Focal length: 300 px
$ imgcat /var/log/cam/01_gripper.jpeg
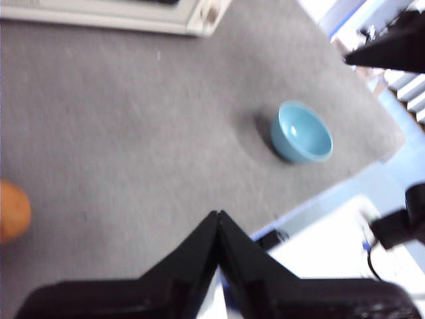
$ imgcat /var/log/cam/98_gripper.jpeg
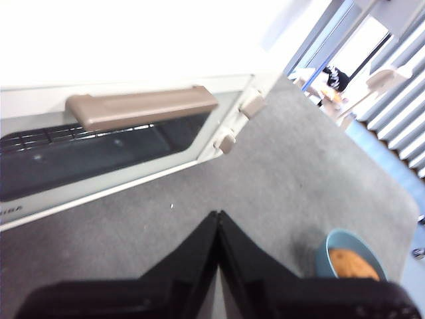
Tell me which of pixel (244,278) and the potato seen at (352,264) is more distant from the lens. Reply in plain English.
As for pixel (244,278) and the potato seen at (352,264), the farther away is the potato seen at (352,264).
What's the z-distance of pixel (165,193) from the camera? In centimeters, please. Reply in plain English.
The distance between the camera and pixel (165,193) comes out to 43.8 centimeters.
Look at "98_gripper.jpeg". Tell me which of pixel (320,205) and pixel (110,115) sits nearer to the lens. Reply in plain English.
Of pixel (320,205) and pixel (110,115), the camera is closer to pixel (110,115).
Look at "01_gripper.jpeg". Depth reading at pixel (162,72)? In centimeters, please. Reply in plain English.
The picture puts pixel (162,72) at a depth of 50.3 centimeters.
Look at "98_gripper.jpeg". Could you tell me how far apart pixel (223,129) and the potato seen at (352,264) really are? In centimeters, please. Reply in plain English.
A straight line from pixel (223,129) to the potato seen at (352,264) would be 26.9 centimeters long.
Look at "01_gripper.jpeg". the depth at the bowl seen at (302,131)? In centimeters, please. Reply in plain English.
The estimated depth of the bowl seen at (302,131) from the camera is 58.3 centimeters.
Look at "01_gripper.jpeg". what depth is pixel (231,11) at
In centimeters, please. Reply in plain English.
Pixel (231,11) lies at roughly 72.3 centimeters from the camera.
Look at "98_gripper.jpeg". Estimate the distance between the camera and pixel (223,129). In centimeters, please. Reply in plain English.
Pixel (223,129) lies at roughly 42.3 centimeters from the camera.
